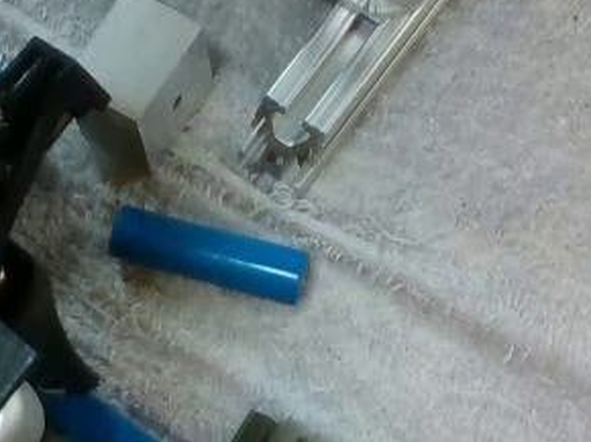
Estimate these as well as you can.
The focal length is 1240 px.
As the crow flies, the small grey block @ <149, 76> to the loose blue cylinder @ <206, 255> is 60 mm.
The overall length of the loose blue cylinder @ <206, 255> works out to 66 mm.
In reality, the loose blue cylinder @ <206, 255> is 19 mm wide.
